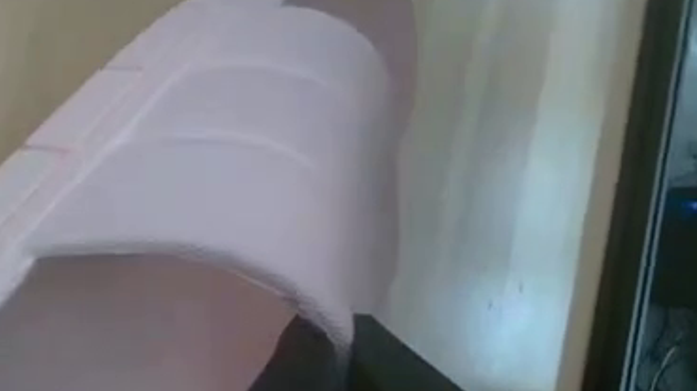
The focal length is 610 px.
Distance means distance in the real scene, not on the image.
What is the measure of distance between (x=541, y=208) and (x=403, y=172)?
11.1 cm

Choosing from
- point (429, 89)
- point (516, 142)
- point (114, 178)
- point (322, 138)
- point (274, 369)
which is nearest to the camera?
point (274, 369)

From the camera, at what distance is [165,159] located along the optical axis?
0.352ft

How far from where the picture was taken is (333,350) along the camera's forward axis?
88mm

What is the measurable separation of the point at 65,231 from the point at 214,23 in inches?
2.41

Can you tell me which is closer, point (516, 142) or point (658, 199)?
point (516, 142)

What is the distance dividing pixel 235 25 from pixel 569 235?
0.270 metres

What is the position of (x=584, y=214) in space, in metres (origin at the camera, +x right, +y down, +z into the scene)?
(0.132, 0.012, 0.367)

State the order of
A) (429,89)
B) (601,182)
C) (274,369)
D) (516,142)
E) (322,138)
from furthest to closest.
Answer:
(601,182) → (516,142) → (429,89) → (322,138) → (274,369)

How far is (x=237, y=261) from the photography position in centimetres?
9.8

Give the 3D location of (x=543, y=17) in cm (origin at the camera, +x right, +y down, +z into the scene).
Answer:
(9.5, -8.8, 33.0)

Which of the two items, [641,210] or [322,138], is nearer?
[322,138]

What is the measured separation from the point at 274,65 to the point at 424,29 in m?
0.139

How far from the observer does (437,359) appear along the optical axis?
0.271 metres

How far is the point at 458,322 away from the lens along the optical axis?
0.928ft

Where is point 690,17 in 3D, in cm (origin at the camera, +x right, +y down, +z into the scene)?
(21.3, -11.0, 42.9)

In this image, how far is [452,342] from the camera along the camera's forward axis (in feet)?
0.916

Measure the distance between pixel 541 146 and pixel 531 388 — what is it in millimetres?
127

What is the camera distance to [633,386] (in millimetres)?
380

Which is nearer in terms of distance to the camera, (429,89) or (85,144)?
(85,144)

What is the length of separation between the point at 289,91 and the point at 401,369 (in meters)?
0.073

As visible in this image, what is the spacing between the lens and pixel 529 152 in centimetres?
32.4

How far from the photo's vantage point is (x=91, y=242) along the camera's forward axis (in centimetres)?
9.1
